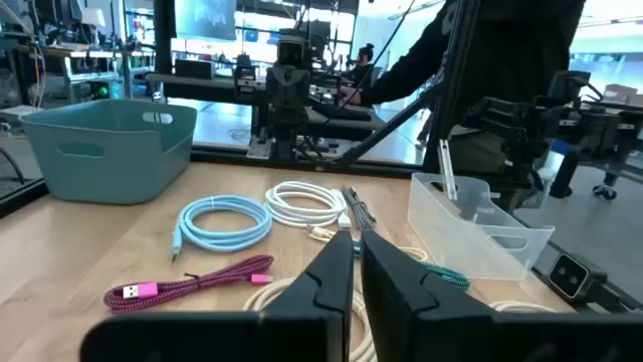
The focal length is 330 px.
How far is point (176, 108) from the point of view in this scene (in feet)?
2.236

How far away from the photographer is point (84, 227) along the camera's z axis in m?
0.410

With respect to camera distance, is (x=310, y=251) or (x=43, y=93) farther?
(x=43, y=93)

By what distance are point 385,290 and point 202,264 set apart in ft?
1.110

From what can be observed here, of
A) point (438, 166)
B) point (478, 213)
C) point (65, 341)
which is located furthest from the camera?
point (438, 166)

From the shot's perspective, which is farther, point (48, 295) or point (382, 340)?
point (48, 295)

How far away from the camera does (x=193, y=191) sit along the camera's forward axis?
1.798 feet

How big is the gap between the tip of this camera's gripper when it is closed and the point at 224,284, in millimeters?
278

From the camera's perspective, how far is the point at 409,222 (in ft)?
1.776

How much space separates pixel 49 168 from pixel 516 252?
642 millimetres

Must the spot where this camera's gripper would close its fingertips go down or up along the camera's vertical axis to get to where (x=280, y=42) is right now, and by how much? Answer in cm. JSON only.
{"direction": "up", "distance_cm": 26.2}

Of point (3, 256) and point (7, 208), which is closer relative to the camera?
point (3, 256)

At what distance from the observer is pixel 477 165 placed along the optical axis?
0.864m

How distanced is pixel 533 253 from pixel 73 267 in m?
0.539

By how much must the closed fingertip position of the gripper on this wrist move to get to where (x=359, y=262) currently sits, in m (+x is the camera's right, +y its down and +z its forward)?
(0.032, 0.076, 0.285)

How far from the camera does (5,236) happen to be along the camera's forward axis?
37.3cm

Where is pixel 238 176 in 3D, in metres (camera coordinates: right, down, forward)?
(-0.167, -0.016, 0.637)

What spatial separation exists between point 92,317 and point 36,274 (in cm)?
9.9

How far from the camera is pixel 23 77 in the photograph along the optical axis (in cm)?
303.1

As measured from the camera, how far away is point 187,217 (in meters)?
0.431

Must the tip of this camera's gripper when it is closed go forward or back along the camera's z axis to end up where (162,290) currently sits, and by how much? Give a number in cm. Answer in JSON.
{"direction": "forward", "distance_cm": 20.8}

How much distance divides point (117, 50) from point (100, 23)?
1.007 ft

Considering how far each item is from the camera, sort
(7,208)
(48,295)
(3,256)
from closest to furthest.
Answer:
1. (48,295)
2. (3,256)
3. (7,208)

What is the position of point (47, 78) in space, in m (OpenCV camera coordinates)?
(-2.706, -1.032, 3.146)

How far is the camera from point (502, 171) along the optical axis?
2.863 feet

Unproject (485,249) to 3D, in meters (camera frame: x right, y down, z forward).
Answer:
(0.201, 0.081, 0.402)

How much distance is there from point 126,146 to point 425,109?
64.9 cm
